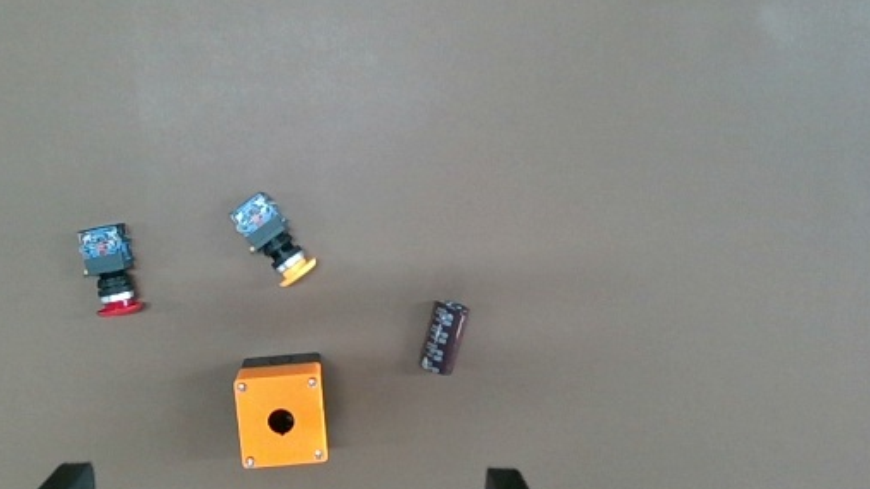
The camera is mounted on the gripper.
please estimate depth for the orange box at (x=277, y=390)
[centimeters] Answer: approximately 55.1 cm
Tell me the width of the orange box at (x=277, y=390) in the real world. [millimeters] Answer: approximately 72 mm
